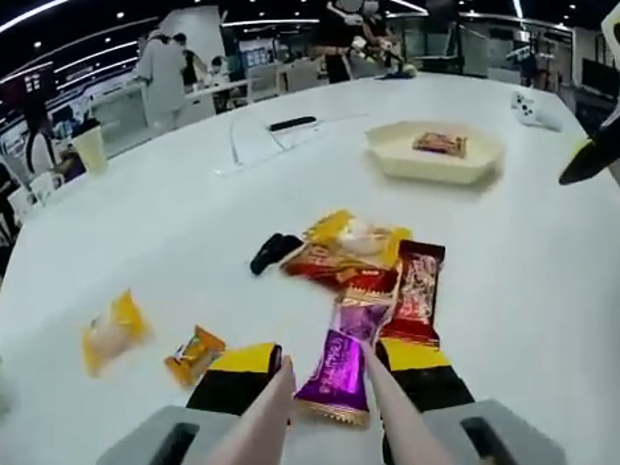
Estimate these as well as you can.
Prompt: what is distance of the phone at column 293, row 123 to the camera
Answer in mm. Answer in a sentence.
Response: The phone at column 293, row 123 has a depth from the camera of 587 mm.

Prompt: Looking at this photo, is the purple snack packet at column 341, row 362 or the cream hexagonal tray at column 390, row 159 farther from where the picture was taken? Answer in a sentence.
Response: Between the cream hexagonal tray at column 390, row 159 and the purple snack packet at column 341, row 362, the one that lies farther from the camera is the cream hexagonal tray.

Prompt: Depth estimate for the cup at column 92, row 149, please. Answer in mm. Answer in a sentence.
Response: The distance between the camera and the cup at column 92, row 149 comes out to 512 mm.

Prompt: how far away is the yellow wrapped pastry at column 111, row 331 from the camera in this shot
Answer in mm. Answer in a sentence.
Response: The depth of the yellow wrapped pastry at column 111, row 331 is 164 mm.

Prompt: how about the white table at column 158, row 245, is it farther than 500 mm from the camera
(yes/no)
Response: No.

Prompt: Of the surface at column 304, row 402 and the small orange packet at column 195, row 351, which sits deeper in the scene? Answer in a sentence.
Response: Between the surface at column 304, row 402 and the small orange packet at column 195, row 351, the more distant from the lens is the small orange packet at column 195, row 351.

Prompt: Could you estimate how far the red-brown packet at column 417, row 285 is from the camera in mm? Answer in a sentence.
Response: The estimated depth of the red-brown packet at column 417, row 285 from the camera is 176 mm.

